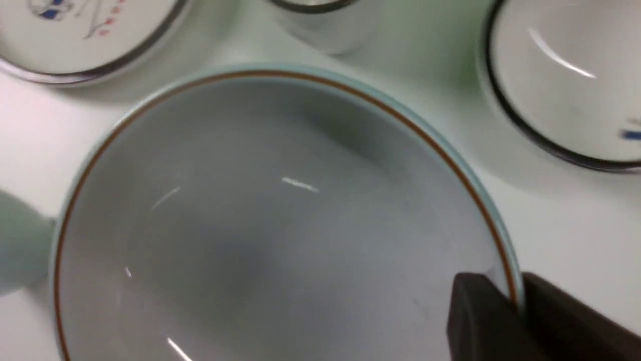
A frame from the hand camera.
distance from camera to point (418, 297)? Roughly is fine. 0.16 m
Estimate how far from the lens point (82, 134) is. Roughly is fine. 0.31 m
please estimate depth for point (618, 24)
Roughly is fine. 0.23 m
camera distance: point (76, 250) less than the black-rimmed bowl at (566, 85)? yes
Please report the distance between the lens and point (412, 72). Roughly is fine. 0.29 m
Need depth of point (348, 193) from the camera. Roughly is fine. 0.16 m
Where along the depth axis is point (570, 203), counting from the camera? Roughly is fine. 0.26 m
